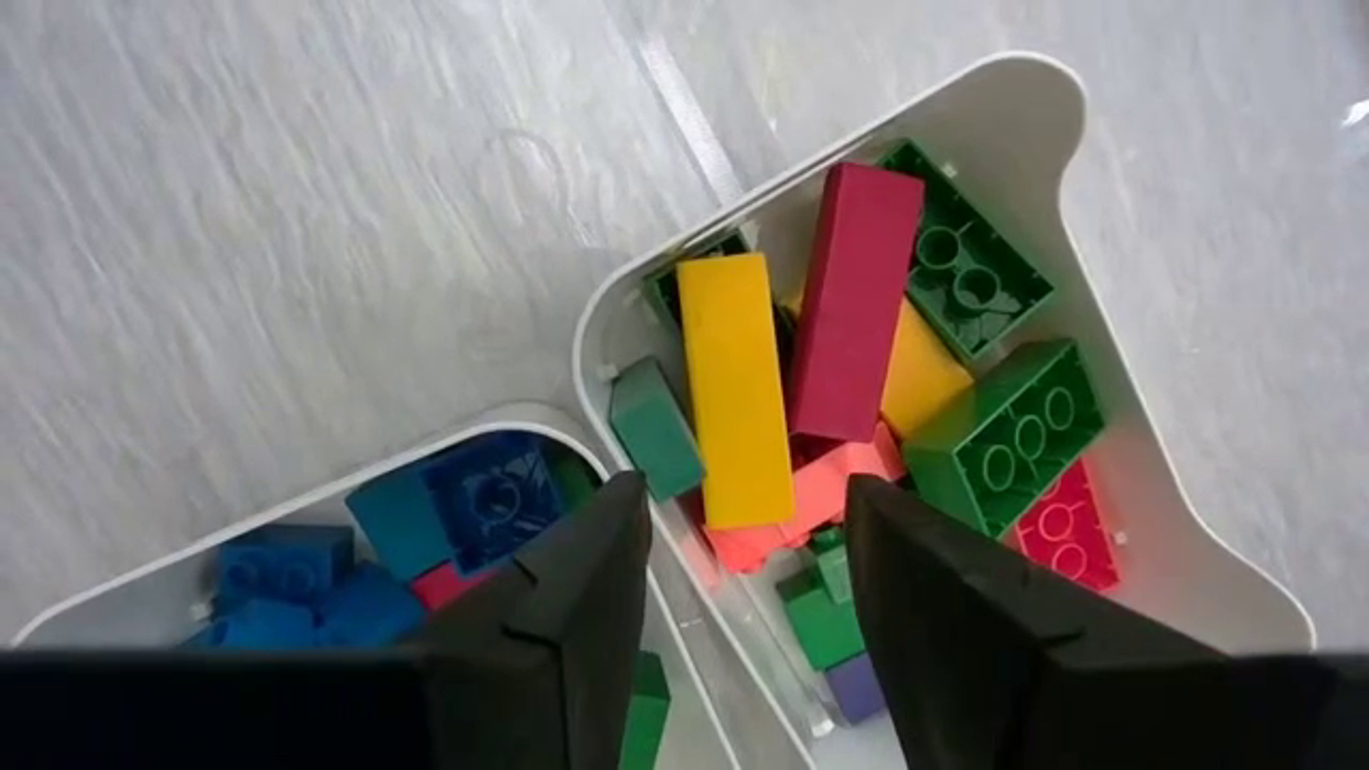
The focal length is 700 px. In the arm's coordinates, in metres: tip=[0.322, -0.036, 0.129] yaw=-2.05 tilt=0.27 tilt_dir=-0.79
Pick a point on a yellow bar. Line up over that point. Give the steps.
Yellow bar: pixel (732, 388)
Where the gripper would land: (698, 421)
Error right in the image ~ 0.010 m
Error up in the image ~ 0.010 m
Image right, in the arm's axes = (cos(yaw), sin(yaw)) = (cos(-2.05), sin(-2.05)) = (-0.461, -0.887)
Image up, in the arm's axes = (-sin(yaw), cos(yaw)) = (0.887, -0.461)
Move = error right * image right + error up * image up = 0.010 * (-0.461, -0.887) + 0.010 * (0.887, -0.461) = (0.004, -0.013) m
New position = tip + move = (0.322, -0.036) + (0.004, -0.013) = (0.326, -0.049) m
Distance to move = sqrt(0.004**2 + (-0.013)**2) = 0.014 m
Lined up before the move (within 0.02 m)? 0.014 < 0.02, so yes
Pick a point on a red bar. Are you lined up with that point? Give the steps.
Red bar: pixel (852, 296)
Where the gripper would land: (698, 421)
Error right in the image ~ 0.043 m
Error up in the image ~ 0.036 m
Image right, in the arm's axes = (cos(yaw), sin(yaw)) = (cos(-2.05), sin(-2.05)) = (-0.461, -0.887)
Image up, in the arm's axes = (-sin(yaw), cos(yaw)) = (0.887, -0.461)
Move = error right * image right + error up * image up = 0.043 * (-0.461, -0.887) + 0.036 * (0.887, -0.461) = (0.012, -0.055) m
New position = tip + move = (0.322, -0.036) + (0.012, -0.055) = (0.334, -0.091) m
Distance to move = sqrt(0.012**2 + (-0.055)**2) = 0.056 m
Lined up (within 0.02 m)? 0.056 >= 0.02, so no
